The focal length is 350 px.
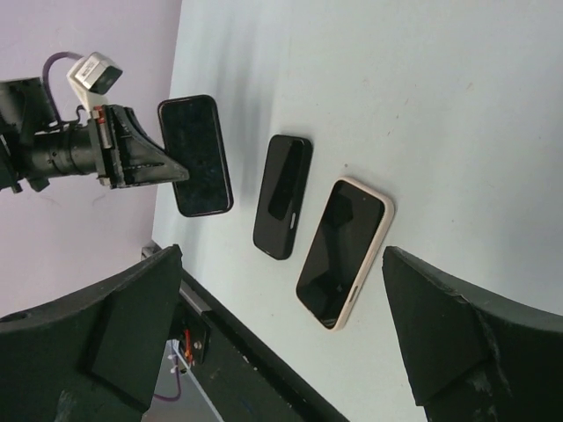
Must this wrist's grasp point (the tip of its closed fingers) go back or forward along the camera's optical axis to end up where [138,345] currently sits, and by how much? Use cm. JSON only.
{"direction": "back", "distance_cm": 4.5}

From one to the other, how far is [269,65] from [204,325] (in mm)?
421

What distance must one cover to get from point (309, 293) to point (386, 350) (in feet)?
0.329

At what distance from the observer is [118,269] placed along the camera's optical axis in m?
0.858

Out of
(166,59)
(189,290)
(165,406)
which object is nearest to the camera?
(189,290)

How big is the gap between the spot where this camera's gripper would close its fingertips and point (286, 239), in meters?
0.265

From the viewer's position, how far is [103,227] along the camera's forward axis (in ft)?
2.669

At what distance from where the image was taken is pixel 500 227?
24.0 cm

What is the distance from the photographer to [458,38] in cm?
26.9

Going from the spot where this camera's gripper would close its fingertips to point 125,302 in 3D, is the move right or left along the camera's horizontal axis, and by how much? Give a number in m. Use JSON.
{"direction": "left", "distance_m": 0.044}

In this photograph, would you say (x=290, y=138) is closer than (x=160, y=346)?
No

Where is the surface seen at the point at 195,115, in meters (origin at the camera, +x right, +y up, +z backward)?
(-0.110, 0.119, -0.419)

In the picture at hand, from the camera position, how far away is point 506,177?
238 mm

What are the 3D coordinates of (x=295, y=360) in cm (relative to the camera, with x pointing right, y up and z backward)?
(1.2, -17.4, -40.6)

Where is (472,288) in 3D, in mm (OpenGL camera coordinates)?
(52, -21, -95)

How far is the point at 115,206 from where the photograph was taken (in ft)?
2.683

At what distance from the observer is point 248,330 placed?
0.494 meters

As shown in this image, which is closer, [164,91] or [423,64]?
[423,64]

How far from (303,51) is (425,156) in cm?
22.3

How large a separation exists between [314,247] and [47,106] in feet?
1.154

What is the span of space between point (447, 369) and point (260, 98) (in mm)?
454

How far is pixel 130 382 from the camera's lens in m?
0.100

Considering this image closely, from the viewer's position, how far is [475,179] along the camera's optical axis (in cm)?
25.5

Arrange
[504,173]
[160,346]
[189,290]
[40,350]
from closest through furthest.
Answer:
[40,350] < [160,346] < [504,173] < [189,290]

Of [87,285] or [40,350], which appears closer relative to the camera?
[40,350]

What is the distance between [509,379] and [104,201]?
87.3 centimetres

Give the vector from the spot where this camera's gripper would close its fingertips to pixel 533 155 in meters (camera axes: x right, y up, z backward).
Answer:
(0.166, 0.055, -0.076)
